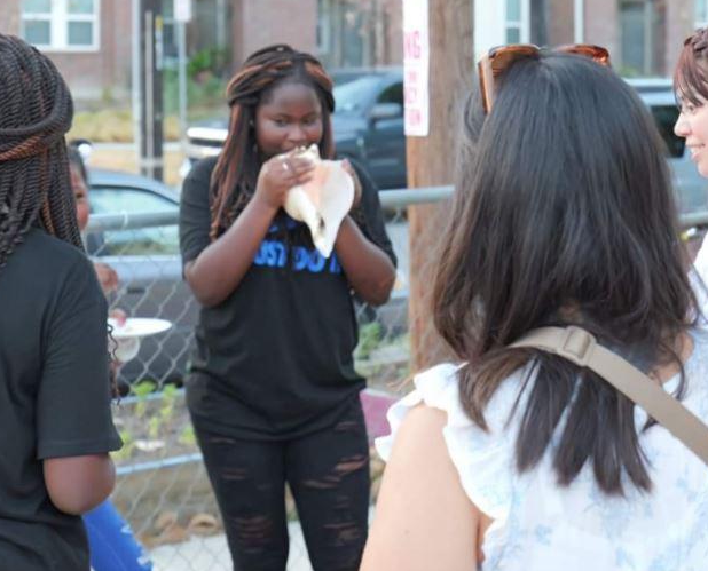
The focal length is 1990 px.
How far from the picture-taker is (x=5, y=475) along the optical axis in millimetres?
3219

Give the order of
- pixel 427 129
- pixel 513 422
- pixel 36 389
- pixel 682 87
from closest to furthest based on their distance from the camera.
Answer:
pixel 513 422
pixel 36 389
pixel 682 87
pixel 427 129

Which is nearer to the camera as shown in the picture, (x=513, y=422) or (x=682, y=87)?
(x=513, y=422)

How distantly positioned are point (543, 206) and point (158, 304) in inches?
315

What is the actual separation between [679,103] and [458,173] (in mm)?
1737

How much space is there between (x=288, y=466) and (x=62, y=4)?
1529 inches

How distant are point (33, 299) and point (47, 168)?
0.28 metres

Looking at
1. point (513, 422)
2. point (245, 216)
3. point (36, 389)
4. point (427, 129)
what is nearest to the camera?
point (513, 422)

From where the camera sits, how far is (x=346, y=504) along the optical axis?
17.1 feet

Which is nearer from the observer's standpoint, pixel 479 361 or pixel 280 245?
pixel 479 361

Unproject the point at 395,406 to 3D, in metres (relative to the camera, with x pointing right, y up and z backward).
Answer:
(0.05, -0.15, -2.50)

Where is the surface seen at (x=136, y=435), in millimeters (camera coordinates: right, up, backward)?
(-944, -653, -8643)

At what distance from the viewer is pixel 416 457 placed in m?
2.35

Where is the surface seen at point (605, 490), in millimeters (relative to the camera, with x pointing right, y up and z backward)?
(300, -245, -2369)

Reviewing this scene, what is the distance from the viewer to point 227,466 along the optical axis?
17.0 ft

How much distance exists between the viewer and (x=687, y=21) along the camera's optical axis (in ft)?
151

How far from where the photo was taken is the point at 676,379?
8.14 ft

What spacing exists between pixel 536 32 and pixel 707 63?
97.4ft

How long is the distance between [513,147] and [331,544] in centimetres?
287

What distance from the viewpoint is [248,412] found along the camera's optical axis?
519 cm

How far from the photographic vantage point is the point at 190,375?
537 cm

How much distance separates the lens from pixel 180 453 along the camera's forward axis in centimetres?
837

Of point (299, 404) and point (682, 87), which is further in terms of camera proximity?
point (299, 404)
